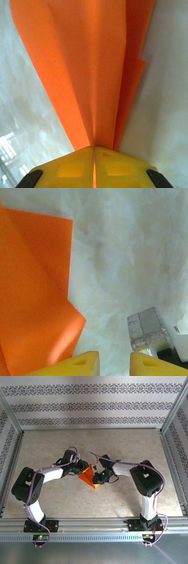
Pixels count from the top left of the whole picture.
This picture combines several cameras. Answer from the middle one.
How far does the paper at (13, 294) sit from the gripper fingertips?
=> 6.8 cm
